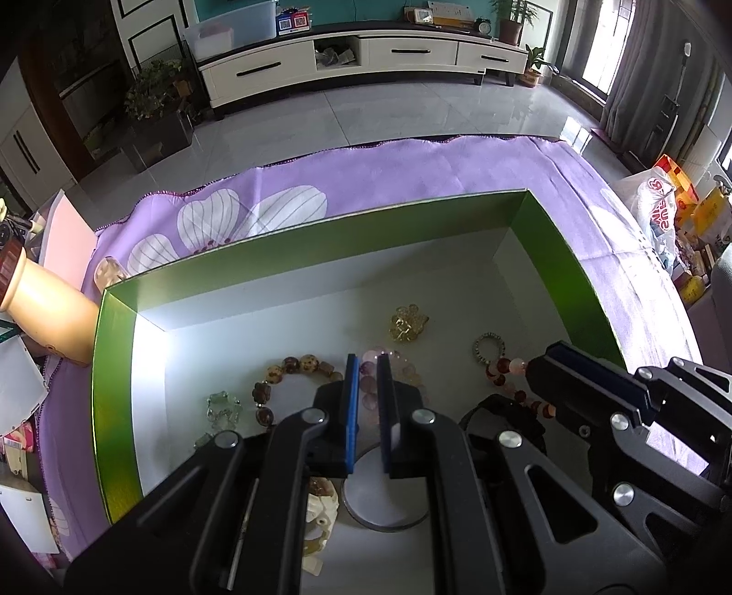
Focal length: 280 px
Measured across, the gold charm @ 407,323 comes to 21mm.
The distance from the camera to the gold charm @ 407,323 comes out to 173mm.
